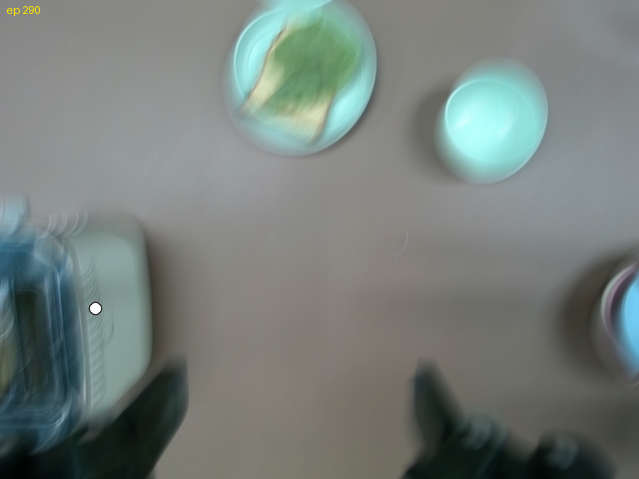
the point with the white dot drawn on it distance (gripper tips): 39.1cm.
